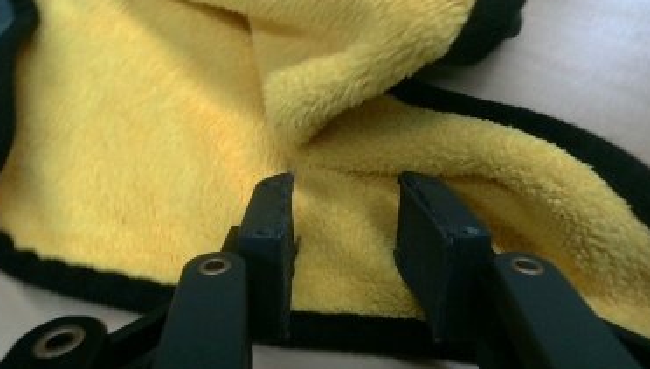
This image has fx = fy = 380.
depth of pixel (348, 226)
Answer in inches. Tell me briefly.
Along the camera's viewing axis, pixel (348, 226) is 3.8 inches out.
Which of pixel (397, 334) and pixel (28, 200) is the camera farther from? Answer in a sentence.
When pixel (397, 334) and pixel (28, 200) are compared by camera distance, the farther is pixel (28, 200).
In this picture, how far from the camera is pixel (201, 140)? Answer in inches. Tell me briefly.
The camera sees pixel (201, 140) at a depth of 4.7 inches.
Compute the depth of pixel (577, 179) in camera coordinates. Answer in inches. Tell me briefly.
Measured from the camera, pixel (577, 179) is 3.5 inches away.
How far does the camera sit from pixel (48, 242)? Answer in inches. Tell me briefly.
The camera's distance to pixel (48, 242) comes out to 4.2 inches.
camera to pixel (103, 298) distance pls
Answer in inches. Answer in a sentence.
Relative to the camera, pixel (103, 298) sits at a depth of 3.6 inches.
